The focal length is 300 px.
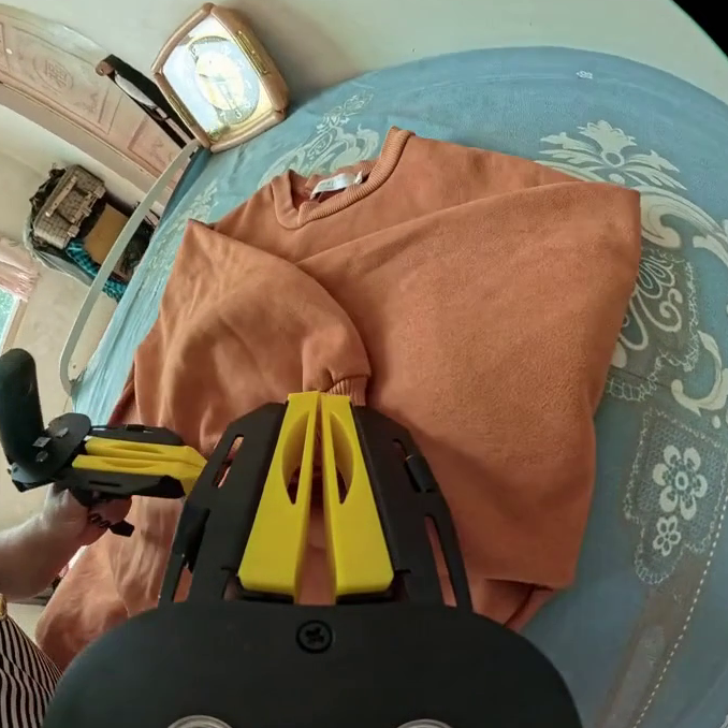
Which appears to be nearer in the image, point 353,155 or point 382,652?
point 382,652

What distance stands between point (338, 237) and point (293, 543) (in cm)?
30.5

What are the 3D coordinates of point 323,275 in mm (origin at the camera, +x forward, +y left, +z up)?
(265, 35, 80)

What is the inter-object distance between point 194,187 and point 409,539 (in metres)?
1.052

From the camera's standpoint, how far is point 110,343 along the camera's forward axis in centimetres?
63.5

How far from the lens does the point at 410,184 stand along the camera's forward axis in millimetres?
282

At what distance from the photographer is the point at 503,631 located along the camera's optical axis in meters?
0.041

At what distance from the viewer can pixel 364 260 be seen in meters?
0.249

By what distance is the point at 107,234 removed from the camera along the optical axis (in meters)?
1.618

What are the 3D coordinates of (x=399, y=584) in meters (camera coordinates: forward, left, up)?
(0.056, -0.010, -0.049)

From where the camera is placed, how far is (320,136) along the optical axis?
0.474m

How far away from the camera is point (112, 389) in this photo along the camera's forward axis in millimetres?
524

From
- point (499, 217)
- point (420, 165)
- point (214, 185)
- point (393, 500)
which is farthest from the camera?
point (214, 185)

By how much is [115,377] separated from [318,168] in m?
0.598

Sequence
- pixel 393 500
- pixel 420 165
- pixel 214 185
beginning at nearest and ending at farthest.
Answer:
1. pixel 393 500
2. pixel 420 165
3. pixel 214 185

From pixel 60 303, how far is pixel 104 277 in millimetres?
2252

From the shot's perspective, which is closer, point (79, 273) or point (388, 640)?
point (388, 640)

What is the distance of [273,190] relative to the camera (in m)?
0.408

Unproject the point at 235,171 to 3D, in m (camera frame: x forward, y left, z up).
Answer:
(0.619, 0.288, 0.479)

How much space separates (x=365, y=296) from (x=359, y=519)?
0.197 meters

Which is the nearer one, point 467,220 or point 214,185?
point 467,220

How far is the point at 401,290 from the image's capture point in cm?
22.5

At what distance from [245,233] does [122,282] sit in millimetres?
2232
